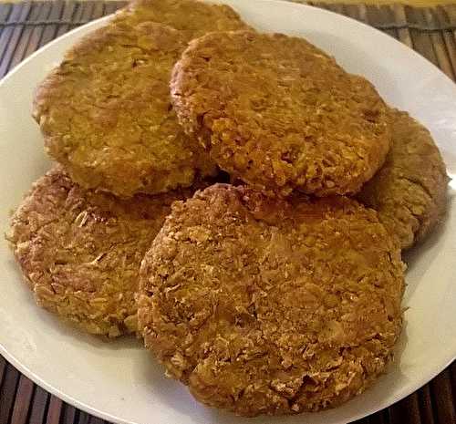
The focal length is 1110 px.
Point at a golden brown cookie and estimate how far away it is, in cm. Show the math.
Location: (272, 299)
Endpoints: (140, 290), (399, 308)
Size in the image = √((399 - 140)² + (308 - 290)²) = 260 px
True size ≈ 9.0 cm
Distance from the camera = focal length · true size / size in the image = 1110 · 9.0 / 260 = 38.4 cm
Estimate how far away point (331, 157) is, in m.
0.401
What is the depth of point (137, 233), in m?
0.425
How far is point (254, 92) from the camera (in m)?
0.411
